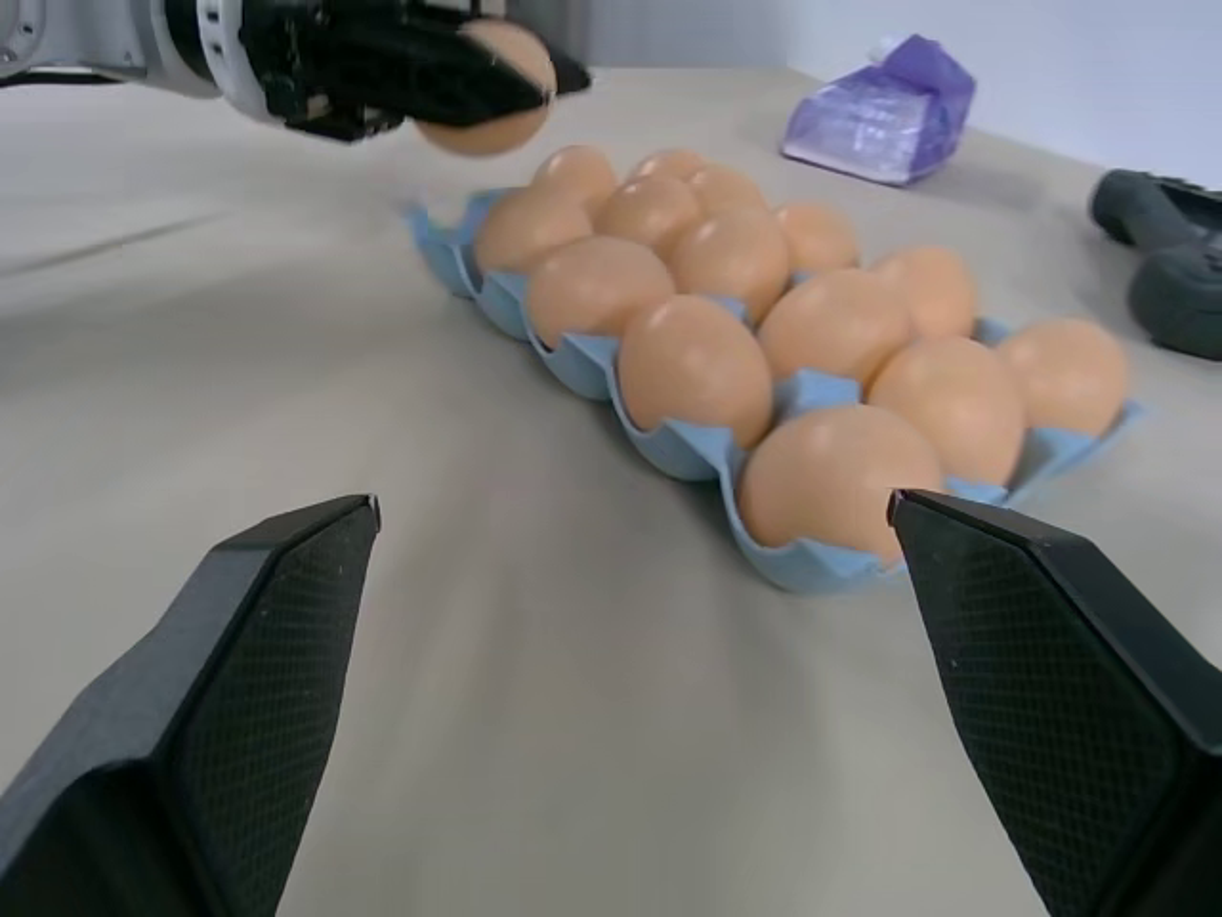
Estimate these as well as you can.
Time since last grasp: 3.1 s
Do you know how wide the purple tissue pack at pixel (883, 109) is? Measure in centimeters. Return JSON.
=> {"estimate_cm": 9.1}
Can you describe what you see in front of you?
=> Brown eggs sit in a blue tray on a pale table while another robot's black gripper holds one egg, with a purple pack and a dark object behind them.
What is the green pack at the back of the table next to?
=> The pack is purple, not green.
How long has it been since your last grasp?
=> 3.1 s
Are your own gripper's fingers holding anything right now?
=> No, they're empty.
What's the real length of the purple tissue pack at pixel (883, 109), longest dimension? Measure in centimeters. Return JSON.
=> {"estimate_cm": 13.5}
